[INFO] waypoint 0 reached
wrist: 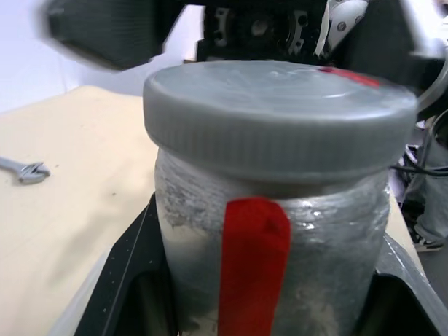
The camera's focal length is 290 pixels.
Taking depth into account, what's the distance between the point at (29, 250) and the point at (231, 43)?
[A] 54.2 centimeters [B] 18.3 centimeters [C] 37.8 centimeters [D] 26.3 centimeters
[D] 26.3 centimeters
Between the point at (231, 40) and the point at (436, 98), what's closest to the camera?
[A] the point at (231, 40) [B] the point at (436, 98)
[A] the point at (231, 40)
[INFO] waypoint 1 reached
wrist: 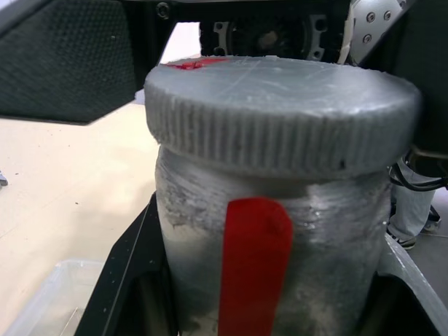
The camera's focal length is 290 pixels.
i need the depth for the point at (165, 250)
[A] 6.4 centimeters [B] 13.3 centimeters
[A] 6.4 centimeters
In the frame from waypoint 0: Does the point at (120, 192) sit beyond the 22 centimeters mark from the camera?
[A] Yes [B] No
[A] Yes
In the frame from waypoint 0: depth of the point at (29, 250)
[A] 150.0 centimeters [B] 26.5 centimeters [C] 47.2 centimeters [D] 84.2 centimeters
[B] 26.5 centimeters
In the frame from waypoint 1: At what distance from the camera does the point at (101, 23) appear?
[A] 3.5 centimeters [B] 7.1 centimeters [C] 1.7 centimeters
[B] 7.1 centimeters
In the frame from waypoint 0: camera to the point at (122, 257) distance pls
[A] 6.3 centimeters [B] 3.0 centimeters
[A] 6.3 centimeters
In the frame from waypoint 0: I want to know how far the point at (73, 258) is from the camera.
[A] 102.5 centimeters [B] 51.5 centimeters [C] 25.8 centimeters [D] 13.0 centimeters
[C] 25.8 centimeters
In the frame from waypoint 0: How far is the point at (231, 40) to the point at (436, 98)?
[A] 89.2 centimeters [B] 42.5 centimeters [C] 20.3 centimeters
[C] 20.3 centimeters
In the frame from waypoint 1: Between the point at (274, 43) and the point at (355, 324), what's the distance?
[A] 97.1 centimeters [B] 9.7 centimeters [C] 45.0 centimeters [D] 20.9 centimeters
[B] 9.7 centimeters
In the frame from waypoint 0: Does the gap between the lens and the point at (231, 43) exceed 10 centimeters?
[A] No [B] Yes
[B] Yes
